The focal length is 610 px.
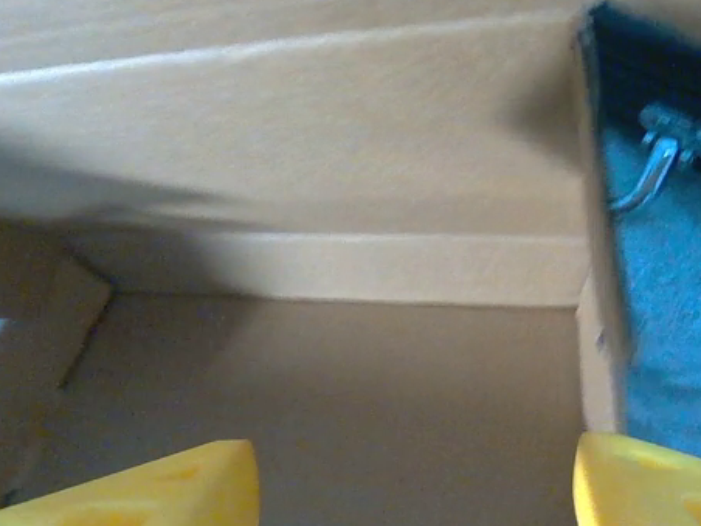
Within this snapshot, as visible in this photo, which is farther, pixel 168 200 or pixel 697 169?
pixel 697 169

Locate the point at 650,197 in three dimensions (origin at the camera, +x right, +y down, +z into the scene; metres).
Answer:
(0.113, -0.024, 0.217)

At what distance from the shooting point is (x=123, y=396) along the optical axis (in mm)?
257

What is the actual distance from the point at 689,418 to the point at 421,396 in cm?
8.9

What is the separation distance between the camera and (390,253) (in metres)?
0.207

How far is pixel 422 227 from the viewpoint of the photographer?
18.4 centimetres

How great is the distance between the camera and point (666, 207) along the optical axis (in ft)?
0.745

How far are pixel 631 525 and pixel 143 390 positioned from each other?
0.222m

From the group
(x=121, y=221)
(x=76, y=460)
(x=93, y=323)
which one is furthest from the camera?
(x=93, y=323)

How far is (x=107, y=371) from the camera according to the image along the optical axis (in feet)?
0.874

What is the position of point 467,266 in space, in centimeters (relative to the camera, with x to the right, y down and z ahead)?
(4.0, 0.1, 20.4)

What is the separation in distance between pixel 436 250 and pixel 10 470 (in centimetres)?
18.8

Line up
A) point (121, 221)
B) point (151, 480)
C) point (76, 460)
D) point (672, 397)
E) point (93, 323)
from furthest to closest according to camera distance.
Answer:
point (93, 323) > point (76, 460) > point (121, 221) > point (672, 397) > point (151, 480)

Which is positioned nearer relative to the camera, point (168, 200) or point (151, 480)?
point (151, 480)

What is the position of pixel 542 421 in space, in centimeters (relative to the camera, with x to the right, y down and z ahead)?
(6.4, 5.3, 20.0)

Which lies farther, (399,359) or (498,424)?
(399,359)

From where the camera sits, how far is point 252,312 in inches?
10.24

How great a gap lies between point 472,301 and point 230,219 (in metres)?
0.093

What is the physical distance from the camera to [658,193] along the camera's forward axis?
0.215 m

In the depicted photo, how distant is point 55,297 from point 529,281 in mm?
191

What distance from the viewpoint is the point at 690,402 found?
0.188 metres

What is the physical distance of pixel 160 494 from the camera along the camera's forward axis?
7.5 centimetres

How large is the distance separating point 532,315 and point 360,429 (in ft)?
0.246
